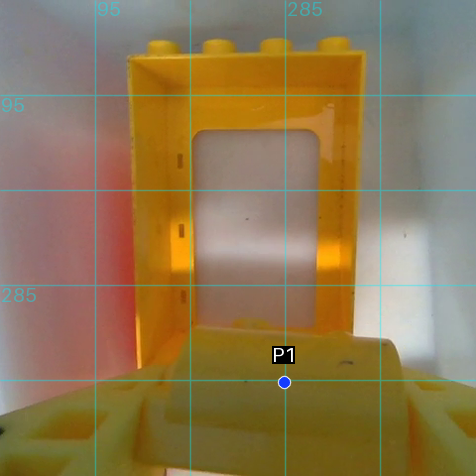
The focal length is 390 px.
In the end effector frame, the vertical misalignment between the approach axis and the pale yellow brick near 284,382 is 1.8 cm up.
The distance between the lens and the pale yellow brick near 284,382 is 7.1 cm.
